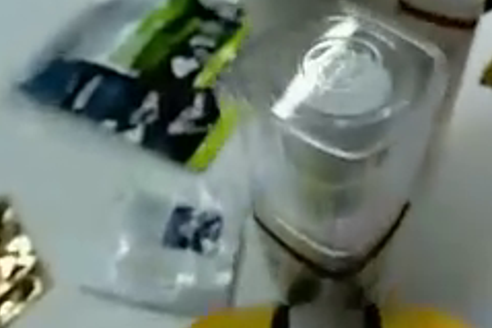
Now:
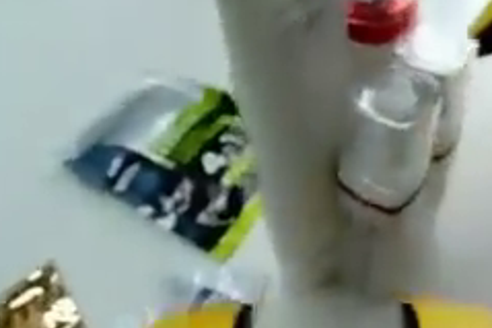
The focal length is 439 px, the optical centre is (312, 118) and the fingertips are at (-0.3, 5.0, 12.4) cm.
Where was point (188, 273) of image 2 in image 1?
[162, 190]
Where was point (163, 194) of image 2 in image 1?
[129, 106]
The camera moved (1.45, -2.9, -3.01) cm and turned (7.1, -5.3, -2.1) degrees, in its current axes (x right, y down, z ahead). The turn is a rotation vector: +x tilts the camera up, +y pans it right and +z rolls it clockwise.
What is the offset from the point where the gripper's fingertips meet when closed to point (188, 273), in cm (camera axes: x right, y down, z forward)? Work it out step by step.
In image 1: (162, 190)
Lens distortion: too large to triangulate
Depth ≈ 21.7 cm
Right of the camera ≈ -6.6 cm
Down from the camera ≈ 8.3 cm
From the fingertips = (right, down, depth) - fingertips = (-6.6, 8.3, 21.7) - (-0.3, 5.0, 12.4) = (-6.3, 3.3, 9.3) cm
Between the fingers? no
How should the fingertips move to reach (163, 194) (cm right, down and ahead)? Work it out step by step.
In image 1: (129, 106)
Lens distortion: too large to triangulate
Depth ≈ 25.5 cm
Right of the camera ≈ -9.1 cm
Down from the camera ≈ 4.7 cm
From the fingertips = (right, down, depth) - fingertips = (-9.1, 4.7, 25.5) - (-0.3, 5.0, 12.4) = (-8.8, -0.3, 13.1) cm
Between the fingers? no
